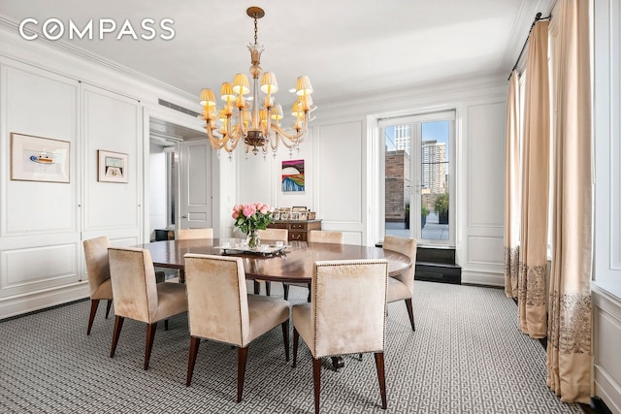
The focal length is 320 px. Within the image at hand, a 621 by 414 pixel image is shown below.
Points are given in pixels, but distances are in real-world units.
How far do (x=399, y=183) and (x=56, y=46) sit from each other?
4936 mm

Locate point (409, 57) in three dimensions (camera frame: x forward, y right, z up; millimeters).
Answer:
(3854, 1204, 1808)

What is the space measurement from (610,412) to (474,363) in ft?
2.39

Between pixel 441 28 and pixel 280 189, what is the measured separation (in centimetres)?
370

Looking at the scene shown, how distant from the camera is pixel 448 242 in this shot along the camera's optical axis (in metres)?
5.10

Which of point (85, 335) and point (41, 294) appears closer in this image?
point (85, 335)

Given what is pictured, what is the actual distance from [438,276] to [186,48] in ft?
14.7

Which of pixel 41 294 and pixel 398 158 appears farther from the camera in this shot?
pixel 398 158

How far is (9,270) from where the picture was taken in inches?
129

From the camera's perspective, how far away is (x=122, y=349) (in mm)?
2553

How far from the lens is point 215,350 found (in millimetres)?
2541

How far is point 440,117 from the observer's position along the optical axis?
5125mm

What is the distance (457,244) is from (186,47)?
4438mm

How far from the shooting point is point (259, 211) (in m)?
2.78

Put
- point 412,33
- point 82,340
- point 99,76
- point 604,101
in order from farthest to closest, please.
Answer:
point 99,76 → point 412,33 → point 82,340 → point 604,101

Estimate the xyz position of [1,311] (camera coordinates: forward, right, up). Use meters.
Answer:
(3.19, -3.10, -1.05)

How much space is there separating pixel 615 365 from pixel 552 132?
1.74 meters

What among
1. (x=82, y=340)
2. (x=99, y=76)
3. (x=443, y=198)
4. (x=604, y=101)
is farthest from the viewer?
(x=443, y=198)

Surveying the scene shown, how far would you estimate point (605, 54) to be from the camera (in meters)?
1.92

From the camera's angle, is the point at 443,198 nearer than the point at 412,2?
No

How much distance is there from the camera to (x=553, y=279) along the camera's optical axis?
6.73 ft

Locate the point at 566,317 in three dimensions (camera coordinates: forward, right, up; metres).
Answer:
(1.89, 1.52, -0.66)

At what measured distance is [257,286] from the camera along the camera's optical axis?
336cm
